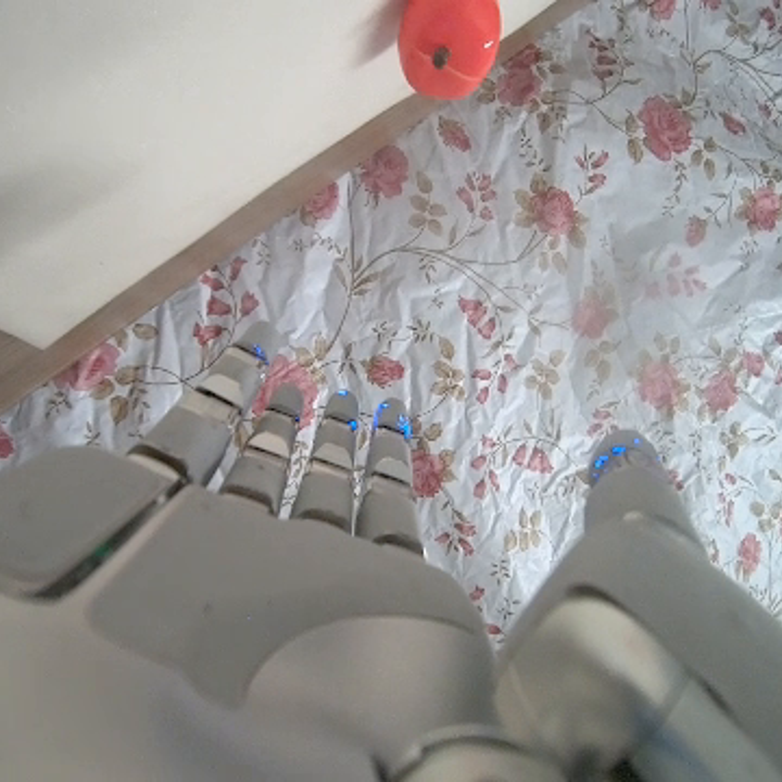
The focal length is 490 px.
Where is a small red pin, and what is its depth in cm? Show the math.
Position in the image: (455, 72)
Edge pixels: (400, 49), (496, 49)
Span in pixels = 496 - 400 = 96 px
Physical span ≈ 5.2 cm
Depth = focal length · physical span / span in pixels = 490 · 5.2 / 96 = 26.5 cm
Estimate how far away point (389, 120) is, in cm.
47.5
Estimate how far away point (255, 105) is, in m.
0.255
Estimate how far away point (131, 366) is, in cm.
48.2
